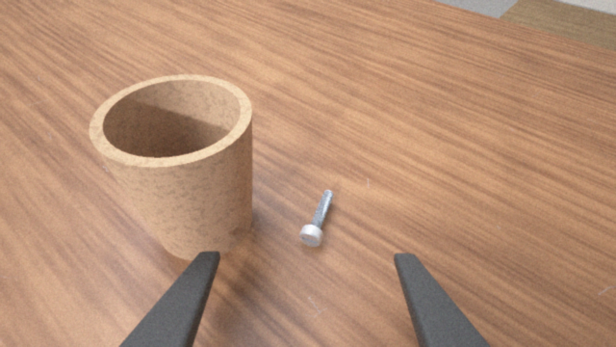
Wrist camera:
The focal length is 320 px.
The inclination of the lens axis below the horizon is 46°.
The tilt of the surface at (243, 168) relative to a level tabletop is 86°.
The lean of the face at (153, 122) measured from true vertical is 4°.
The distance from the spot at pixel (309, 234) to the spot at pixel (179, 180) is 2.3 inches.
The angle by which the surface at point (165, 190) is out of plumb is 4°.
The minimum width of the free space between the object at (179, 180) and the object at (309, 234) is 0.9 inches.
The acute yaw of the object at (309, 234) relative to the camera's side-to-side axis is 70°.
